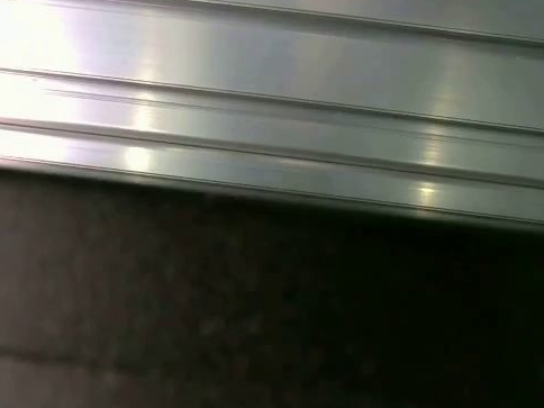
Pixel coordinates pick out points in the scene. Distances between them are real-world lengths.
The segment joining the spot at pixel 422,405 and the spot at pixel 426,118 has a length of 119 mm.
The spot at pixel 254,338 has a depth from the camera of 169 mm.
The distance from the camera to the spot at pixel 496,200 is 206 mm.
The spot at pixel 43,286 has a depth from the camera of 169 mm.
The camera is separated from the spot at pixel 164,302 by 169 mm.
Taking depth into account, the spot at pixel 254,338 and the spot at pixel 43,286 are 85 mm apart.
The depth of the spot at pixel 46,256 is 171 mm.
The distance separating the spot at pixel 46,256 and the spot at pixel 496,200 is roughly 195 mm.
